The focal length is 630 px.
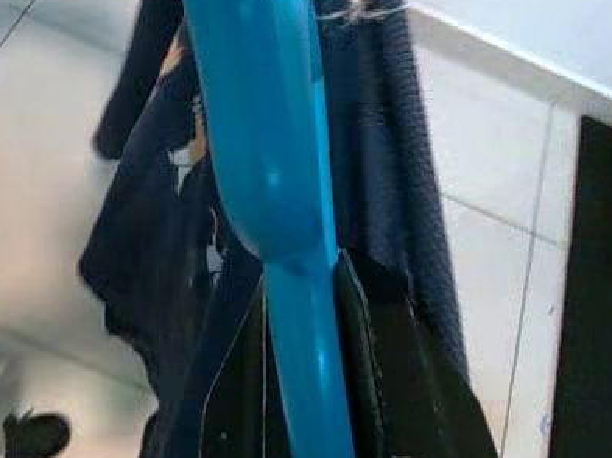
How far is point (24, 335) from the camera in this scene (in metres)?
0.896

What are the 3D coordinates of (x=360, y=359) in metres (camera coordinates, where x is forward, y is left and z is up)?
(0.075, -0.006, -0.015)

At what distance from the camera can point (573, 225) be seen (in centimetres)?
117.8

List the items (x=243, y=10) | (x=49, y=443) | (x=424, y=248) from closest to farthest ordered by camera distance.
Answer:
(x=243, y=10), (x=424, y=248), (x=49, y=443)

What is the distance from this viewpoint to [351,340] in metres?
0.077

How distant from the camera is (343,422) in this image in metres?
0.068

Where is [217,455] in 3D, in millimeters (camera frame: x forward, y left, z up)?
(70, 10, -24)

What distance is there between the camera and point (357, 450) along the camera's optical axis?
69 mm

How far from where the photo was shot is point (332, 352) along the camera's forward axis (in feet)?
0.226

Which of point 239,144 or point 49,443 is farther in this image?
point 49,443

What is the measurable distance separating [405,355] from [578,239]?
3.910 ft

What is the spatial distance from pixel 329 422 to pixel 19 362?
93.0cm

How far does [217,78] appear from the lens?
0.193 feet

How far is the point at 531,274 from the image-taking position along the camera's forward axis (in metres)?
1.125

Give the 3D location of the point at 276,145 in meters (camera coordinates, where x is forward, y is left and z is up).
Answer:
(0.060, 0.003, 0.008)

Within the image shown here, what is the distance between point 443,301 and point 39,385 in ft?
2.989

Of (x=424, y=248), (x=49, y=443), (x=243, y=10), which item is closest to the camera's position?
(x=243, y=10)

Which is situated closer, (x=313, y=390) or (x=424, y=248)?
(x=313, y=390)

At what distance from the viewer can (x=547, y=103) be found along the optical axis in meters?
1.273
